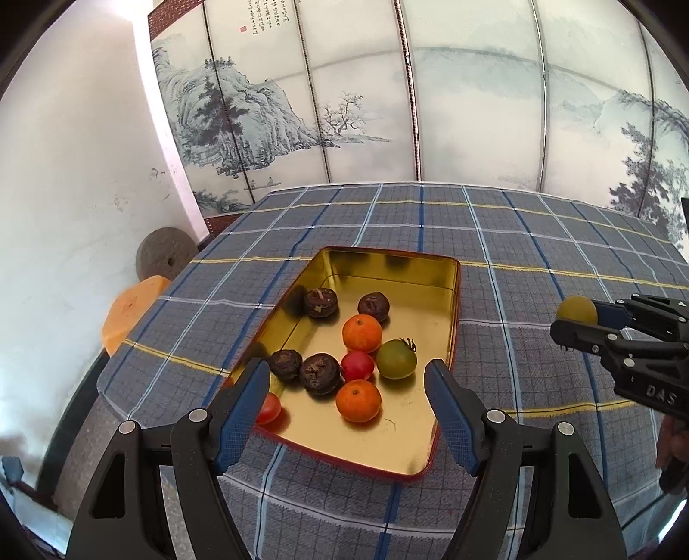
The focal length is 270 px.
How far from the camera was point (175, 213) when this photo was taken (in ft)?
4.822

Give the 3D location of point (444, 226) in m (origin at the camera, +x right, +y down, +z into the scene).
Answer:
(0.175, -0.115, 0.437)

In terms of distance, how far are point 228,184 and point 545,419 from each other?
169.2 centimetres

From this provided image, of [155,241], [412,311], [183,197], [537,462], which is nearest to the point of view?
[537,462]

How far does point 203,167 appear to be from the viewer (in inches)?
52.58

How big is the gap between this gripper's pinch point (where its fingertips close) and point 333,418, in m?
0.119

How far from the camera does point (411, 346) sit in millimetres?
233

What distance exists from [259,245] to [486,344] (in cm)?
41.7

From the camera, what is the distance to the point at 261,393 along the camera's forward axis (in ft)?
0.310

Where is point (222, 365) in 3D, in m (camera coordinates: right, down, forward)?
(-0.144, 0.087, 0.279)

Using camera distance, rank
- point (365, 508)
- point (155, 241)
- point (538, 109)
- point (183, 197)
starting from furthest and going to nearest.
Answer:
point (183, 197) > point (155, 241) > point (538, 109) > point (365, 508)

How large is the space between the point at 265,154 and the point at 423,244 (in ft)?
3.849

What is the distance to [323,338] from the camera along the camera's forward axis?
29.1 centimetres

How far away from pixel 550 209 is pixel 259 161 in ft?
4.346

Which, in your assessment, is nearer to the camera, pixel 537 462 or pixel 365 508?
pixel 537 462

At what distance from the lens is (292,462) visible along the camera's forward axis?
18.9 centimetres

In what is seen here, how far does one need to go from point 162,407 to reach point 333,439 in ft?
0.686

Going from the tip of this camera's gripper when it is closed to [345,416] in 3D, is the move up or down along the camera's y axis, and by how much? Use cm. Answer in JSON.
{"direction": "down", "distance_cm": 6.9}

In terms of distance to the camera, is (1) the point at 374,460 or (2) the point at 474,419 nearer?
(2) the point at 474,419

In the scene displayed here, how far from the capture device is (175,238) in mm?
1416

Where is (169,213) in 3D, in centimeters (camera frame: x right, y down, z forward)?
(-117.3, -52.0, 142.4)

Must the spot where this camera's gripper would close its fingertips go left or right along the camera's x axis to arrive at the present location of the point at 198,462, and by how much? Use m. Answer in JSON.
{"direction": "left", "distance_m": 0.036}

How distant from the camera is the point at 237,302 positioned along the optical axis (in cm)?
36.2

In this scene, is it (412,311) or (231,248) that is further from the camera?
(231,248)

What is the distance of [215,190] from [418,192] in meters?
1.391

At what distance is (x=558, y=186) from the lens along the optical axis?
0.707 m

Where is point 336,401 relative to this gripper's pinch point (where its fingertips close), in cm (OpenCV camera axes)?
(-0.8, 5.7, 7.9)
